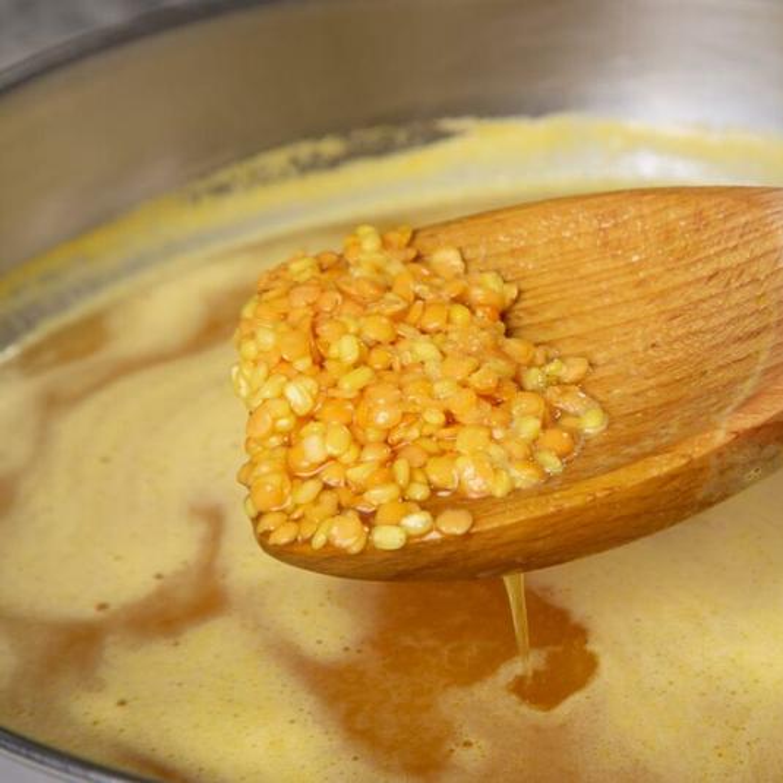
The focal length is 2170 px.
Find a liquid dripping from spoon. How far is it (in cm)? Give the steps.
Position in the image: (520, 619)
Edges: (512, 574), (527, 679)
Size in pixels = sqrt((527 - 512)**2 + (679 - 574)**2) = 106 px
Real size ~ 1.5 cm
Depth = focal length * real size / size in pixels = 2170 * 1.5 / 106 = 30.7 cm
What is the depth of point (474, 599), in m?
0.333
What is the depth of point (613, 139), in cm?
43.0
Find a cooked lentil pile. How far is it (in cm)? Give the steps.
Position in the image: (392, 395)
Edges: (243, 398), (592, 398)
Size in pixels = 592 - 243 = 349 px
Real size ~ 4.8 cm
Depth = focal length * real size / size in pixels = 2170 * 4.8 / 349 = 29.8 cm
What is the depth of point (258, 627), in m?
0.329
